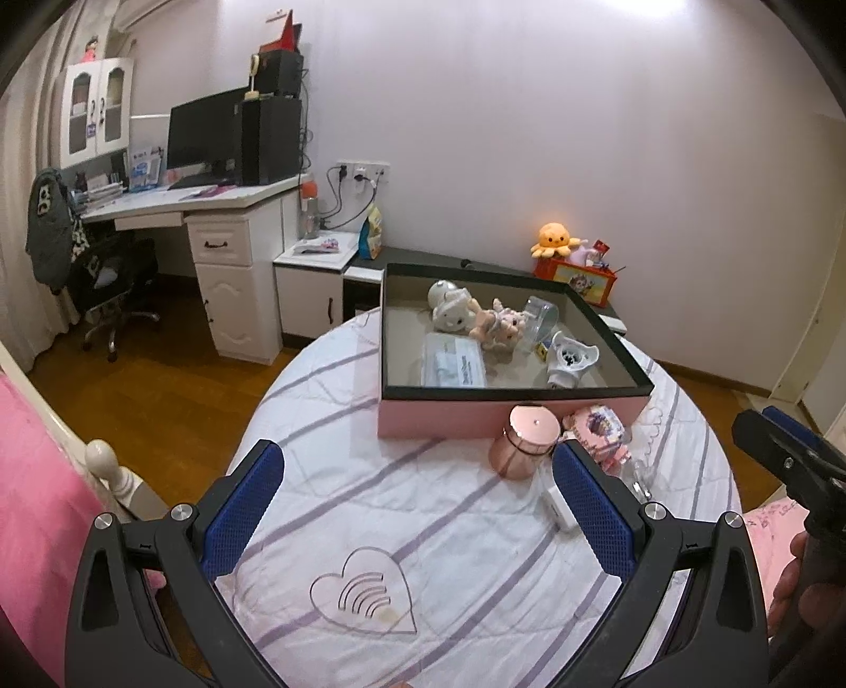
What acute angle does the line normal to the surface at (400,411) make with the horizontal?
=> 2 degrees.
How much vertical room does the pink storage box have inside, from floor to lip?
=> 0.053 m.
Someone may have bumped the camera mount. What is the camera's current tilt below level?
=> 36 degrees.
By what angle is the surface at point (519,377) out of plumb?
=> 89 degrees.
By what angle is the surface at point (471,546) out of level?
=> 0 degrees.
